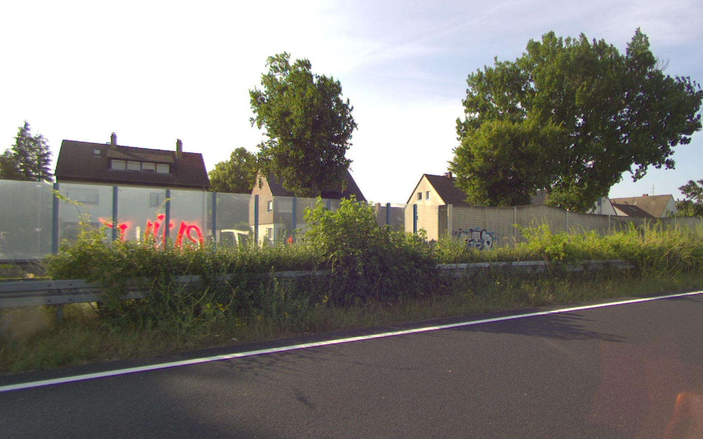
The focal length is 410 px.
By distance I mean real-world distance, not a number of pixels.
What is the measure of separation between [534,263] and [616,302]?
2.27m

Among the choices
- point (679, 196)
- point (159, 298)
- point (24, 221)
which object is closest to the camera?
point (159, 298)

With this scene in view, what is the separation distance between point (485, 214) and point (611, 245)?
14873mm

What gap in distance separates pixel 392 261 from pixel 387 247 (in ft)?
1.29

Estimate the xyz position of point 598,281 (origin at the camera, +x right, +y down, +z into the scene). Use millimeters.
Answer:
(6602, 1600, 10585)

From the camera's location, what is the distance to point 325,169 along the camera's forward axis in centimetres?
2706

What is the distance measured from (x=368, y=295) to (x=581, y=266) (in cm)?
714

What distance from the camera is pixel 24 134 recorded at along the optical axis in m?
31.7

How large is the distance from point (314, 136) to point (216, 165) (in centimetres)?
5746

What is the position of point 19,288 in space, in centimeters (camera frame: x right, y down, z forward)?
(-418, 84, 524)

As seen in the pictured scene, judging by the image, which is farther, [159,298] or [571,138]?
[571,138]

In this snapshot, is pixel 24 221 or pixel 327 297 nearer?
pixel 327 297

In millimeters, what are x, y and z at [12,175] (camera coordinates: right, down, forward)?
(-23301, -2902, 28852)

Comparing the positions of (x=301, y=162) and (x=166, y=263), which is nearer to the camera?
(x=166, y=263)

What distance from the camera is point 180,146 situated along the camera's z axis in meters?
41.0

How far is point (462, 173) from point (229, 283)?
1199 inches

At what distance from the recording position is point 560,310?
736 centimetres

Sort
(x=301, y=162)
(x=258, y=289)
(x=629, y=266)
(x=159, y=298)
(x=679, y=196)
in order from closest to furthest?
(x=159, y=298) < (x=258, y=289) < (x=629, y=266) < (x=301, y=162) < (x=679, y=196)

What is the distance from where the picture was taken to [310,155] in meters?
25.7

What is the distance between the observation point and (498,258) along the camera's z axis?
31.5 feet

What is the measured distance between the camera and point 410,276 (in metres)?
7.93

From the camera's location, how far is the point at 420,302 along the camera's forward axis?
7842 mm

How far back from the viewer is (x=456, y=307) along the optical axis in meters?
7.41
